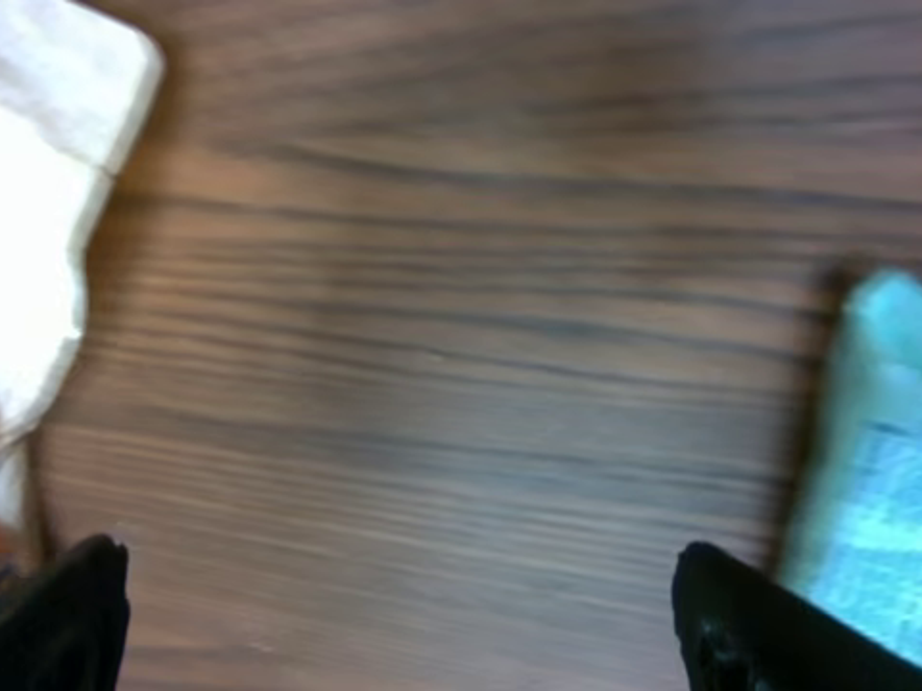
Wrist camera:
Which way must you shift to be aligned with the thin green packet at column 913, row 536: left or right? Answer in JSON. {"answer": "right"}
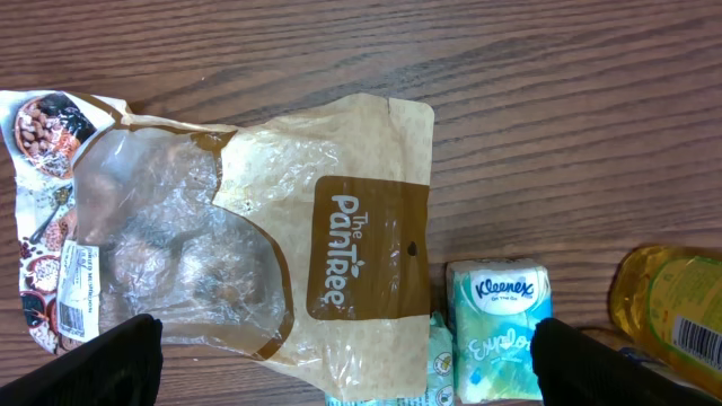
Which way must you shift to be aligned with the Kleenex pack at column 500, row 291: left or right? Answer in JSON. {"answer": "right"}
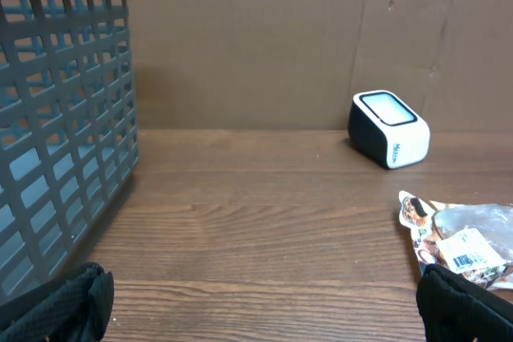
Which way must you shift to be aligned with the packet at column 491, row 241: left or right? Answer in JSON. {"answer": "right"}
